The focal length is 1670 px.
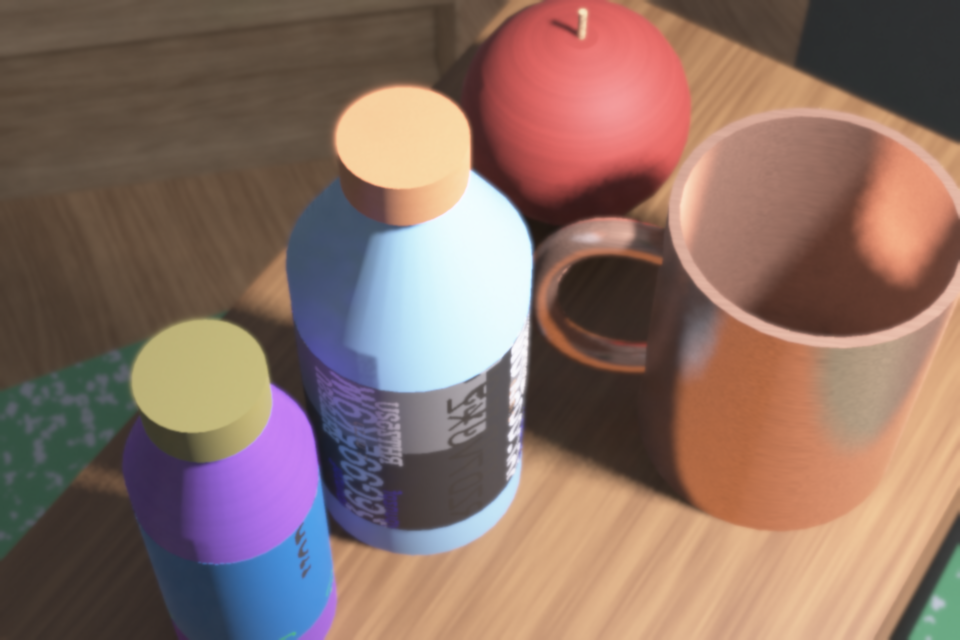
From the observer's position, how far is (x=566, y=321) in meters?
0.48

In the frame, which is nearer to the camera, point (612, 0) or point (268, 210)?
point (612, 0)

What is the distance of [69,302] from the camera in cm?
218.0

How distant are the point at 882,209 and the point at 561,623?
0.14 metres

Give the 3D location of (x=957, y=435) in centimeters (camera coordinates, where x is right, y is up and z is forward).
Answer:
(14.3, -3.5, 49.9)

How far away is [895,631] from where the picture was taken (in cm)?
80.7

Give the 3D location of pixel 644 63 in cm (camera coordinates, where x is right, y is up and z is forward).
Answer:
(4.9, 7.7, 50.0)

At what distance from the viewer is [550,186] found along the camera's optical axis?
50.2 cm

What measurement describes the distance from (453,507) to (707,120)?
0.609 feet

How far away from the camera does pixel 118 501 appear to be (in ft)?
1.59

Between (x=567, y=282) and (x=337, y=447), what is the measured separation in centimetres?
12.1

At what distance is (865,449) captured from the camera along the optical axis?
17.75 inches

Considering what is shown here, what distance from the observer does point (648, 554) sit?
1.561 ft

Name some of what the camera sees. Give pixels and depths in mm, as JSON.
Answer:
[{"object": "bottle", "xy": [227, 490], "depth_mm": 380}]

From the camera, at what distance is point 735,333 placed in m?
0.41

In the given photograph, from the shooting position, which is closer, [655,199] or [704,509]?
[704,509]

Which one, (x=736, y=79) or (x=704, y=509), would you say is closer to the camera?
(x=704, y=509)

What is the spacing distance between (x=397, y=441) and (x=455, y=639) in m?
0.07
